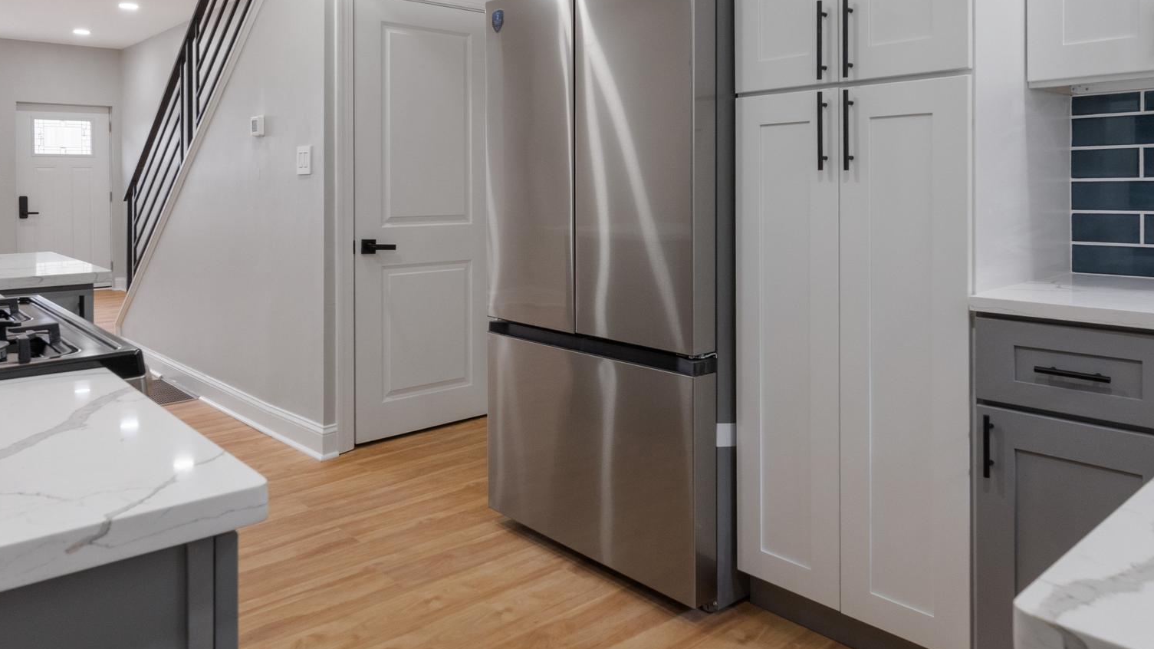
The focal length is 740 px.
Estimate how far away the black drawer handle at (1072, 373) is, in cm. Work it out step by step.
Endpoints: (1032, 368), (1111, 380)
True size ≈ 16.2 cm
Apparent size = sqrt((1111 - 1032)^2 + (380 - 368)^2) = 80 px
Depth = focal length * true size / apparent size = 740 * 16.2 / 80 = 149.8 cm
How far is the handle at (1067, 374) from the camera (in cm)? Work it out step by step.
Endpoints: (1033, 369), (1111, 380)
True size ≈ 16.2 cm
Apparent size = sqrt((1111 - 1033)^2 + (380 - 369)^2) = 79 px
Depth = focal length * true size / apparent size = 740 * 16.2 / 79 = 151.7 cm
